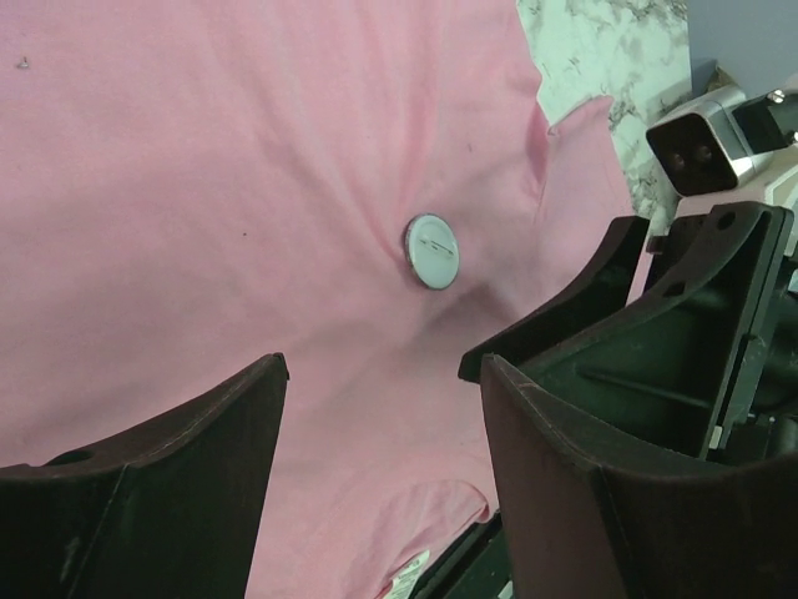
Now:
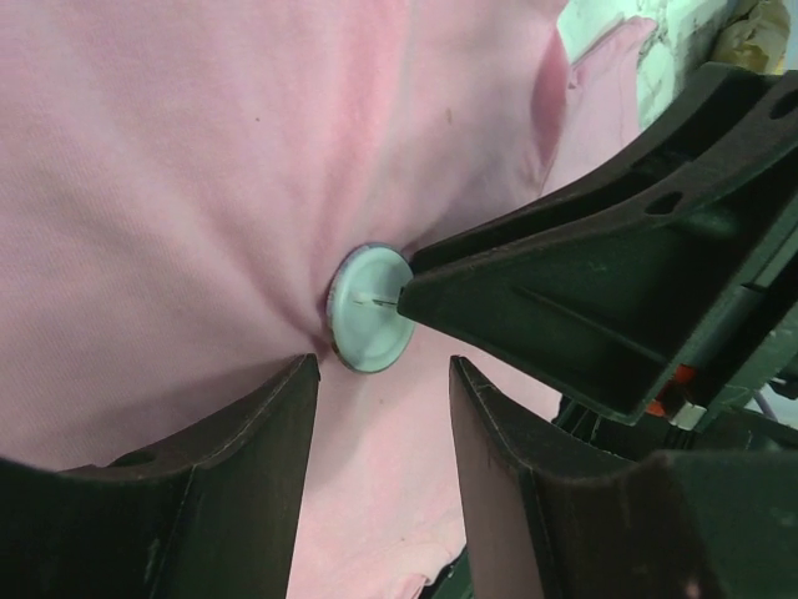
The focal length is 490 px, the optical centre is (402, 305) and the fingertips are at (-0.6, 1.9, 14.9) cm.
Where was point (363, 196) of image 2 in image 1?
[422, 184]
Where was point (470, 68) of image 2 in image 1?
[481, 122]
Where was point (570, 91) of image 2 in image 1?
[550, 138]
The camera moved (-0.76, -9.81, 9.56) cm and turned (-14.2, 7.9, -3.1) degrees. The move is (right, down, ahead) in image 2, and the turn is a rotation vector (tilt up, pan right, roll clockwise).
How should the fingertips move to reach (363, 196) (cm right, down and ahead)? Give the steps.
In image 1: (422, 184)
Lens distortion: small
Corrected for the turn = (422, 184) rotated by (14.2, -7.9, 3.1) degrees = (363, 42)
Shift in y = 42 − 196 = -154 px
Pixels from centre = 42 − 305 = -263 px
Depth = (focal length × move down − pixels from centre × move ahead) ÷ shift = (490 × (-9.81) − (-263) × 9.56) ÷ (-154) = (-4806.9 − (-2514.28)) ÷ (-154) = -2292.62 ÷ (-154) = 14.9 cm
Right of the camera = (x − centre x) × depth ÷ focal length = (363 − 402) × 14.9 ÷ 490 = -1.2 cm
Down from the camera = (y − centre y) × depth ÷ focal length = (196 − 305) × 14.9 ÷ 490 = -3.3 cm
From the fingertips = (right, down, depth) − fingertips = (-1.2, -3.3, 14.9) − (-0.6, 1.9, 14.9) = (-0.6, -5.2, 0.0) cm
Would closing now pinch that exact spot? no
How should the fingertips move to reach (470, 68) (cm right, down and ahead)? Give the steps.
In image 1: (481, 122)
Lens distortion: small
Corrected for the turn = (481, 122) rotated by (14.2, -7.9, 3.1) degrees = (433, -26)
Shift in y = -26 − 68 = -94 px
Pixels from centre = -26 − 305 = -331 px
Depth = (focal length × move down − pixels from centre × move ahead) ÷ shift = (490 × (-9.81) − (-331) × 9.56) ÷ (-94) = (-4806.9 − (-3164.36)) ÷ (-94) = -1642.54 ÷ (-94) = 17.5 cm
Right of the camera = (x − centre x) × depth ÷ focal length = (470 − 402) × 17.5 ÷ 490 = 2.4 cm
Down from the camera = (y − centre y) × depth ÷ focal length = (68 − 305) × 17.5 ÷ 490 = -8.5 cm
From the fingertips = (right, down, depth) − fingertips = (2.4, -8.5, 17.5) − (-0.6, 1.9, 14.9) = (3.0, -10.4, 2.6) cm
Would closing now pinch that exact spot? no
